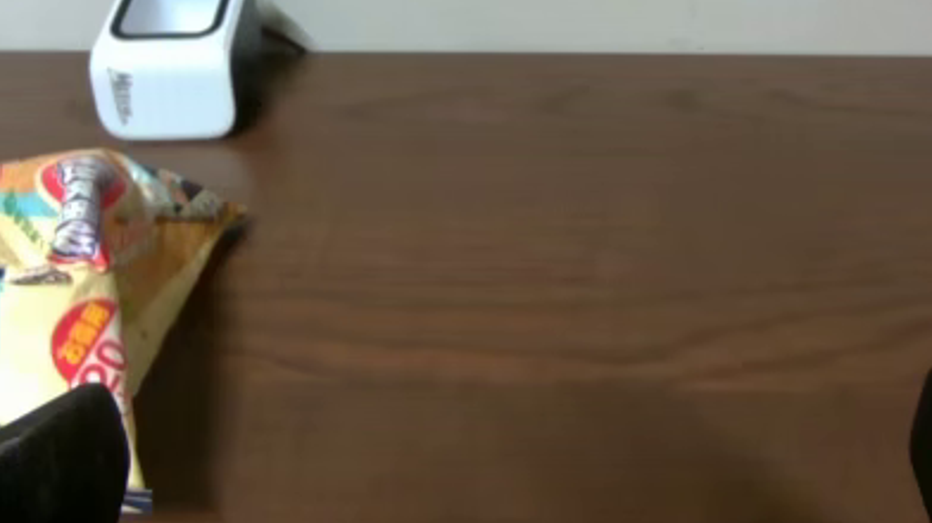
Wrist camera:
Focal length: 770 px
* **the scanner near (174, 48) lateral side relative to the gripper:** left
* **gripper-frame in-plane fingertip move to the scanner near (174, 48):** left by 20.7 cm, down by 5.7 cm
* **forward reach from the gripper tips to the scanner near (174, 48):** 38.9 cm
